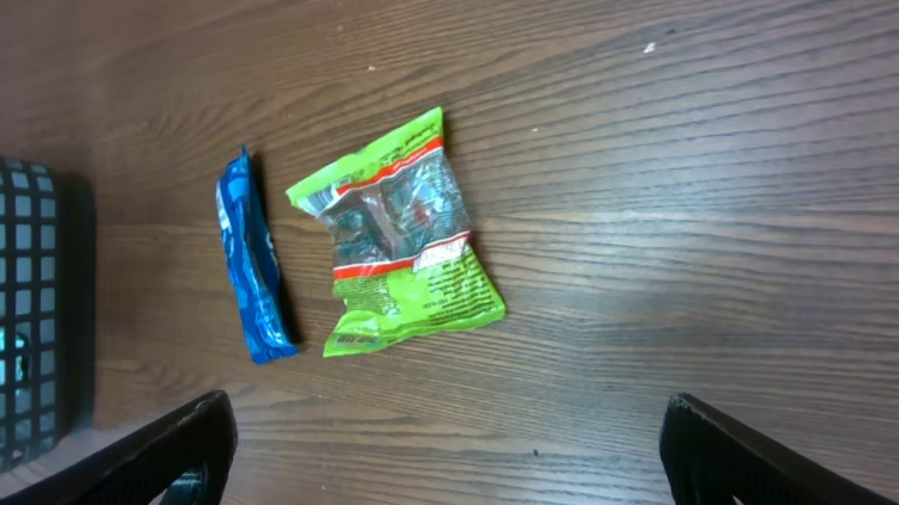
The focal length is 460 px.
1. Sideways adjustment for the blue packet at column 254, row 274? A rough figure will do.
Left: 17 cm.
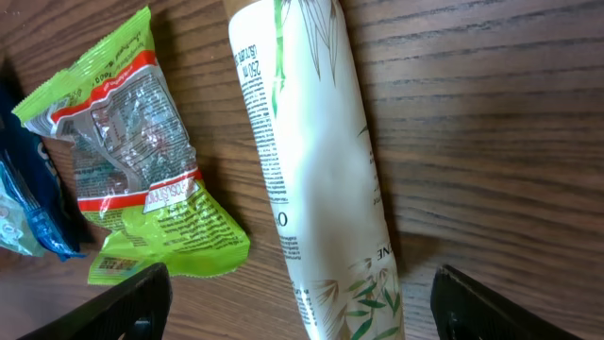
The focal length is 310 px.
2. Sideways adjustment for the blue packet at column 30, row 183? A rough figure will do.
Left: 25 cm.
